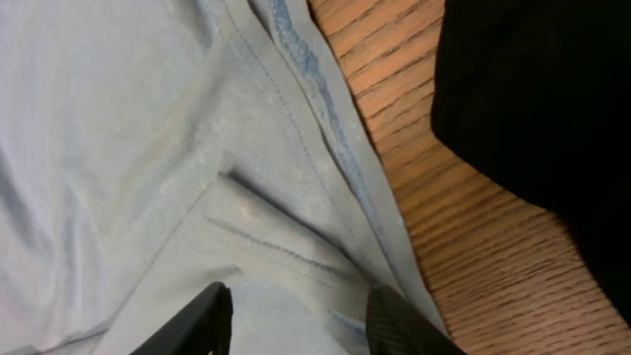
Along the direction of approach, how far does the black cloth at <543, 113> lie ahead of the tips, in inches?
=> 1.6in
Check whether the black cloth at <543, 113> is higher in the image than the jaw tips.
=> yes
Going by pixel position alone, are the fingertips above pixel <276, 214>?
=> no
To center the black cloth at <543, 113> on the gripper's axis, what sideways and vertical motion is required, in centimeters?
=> right by 7.8cm and up by 4.0cm
